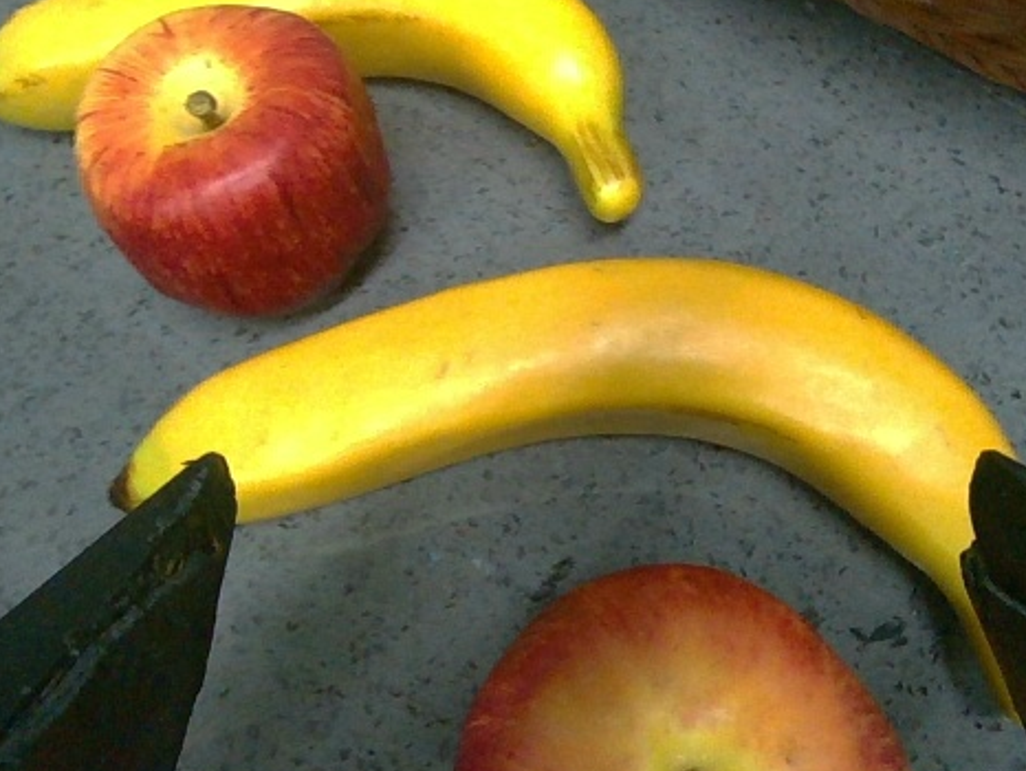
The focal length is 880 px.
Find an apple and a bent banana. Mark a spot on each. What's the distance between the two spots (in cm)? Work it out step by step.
Apple: at (666, 679), depth ≈ 12.5 cm
Bent banana: at (421, 5), depth ≈ 23.4 cm
Difference across the image ≈ 13.8 cm
Depth difference = 23.4 − 12.5 = 10.9 cm
Straight-line distance = √(difference across the image² + depth difference²) = √(13.8² + 10.9²) = 17.6 cm
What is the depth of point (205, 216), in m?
0.181
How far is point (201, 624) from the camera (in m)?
0.091
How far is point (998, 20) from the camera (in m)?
0.230
